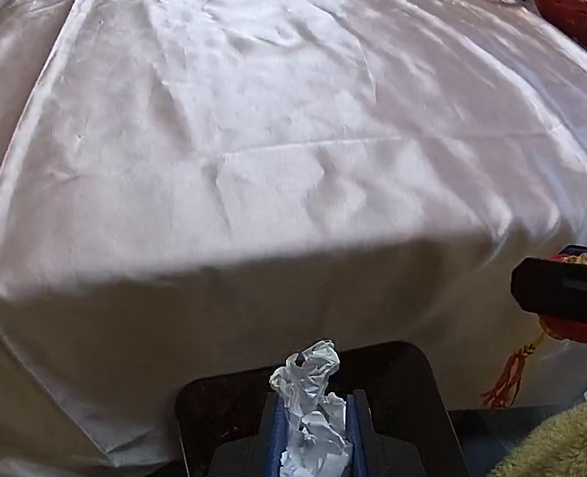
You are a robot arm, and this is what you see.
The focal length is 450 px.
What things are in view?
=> Pale shiny cloth, dark container, crumpled wad, gripper fingers, red-and-yellow tassel, fuzzy yellowish fabric
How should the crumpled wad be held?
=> Grip it lightly, just firmly enough that it doesn't slip out.
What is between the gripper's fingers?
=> A crumpled whitish wad
Checking: how far is the pink satin cloth seen at (243,115) from my camera right now?
=> 247 millimetres
How far from the camera would you say the crumpled silver foil wad seen at (312,435) is?
=> 118 millimetres
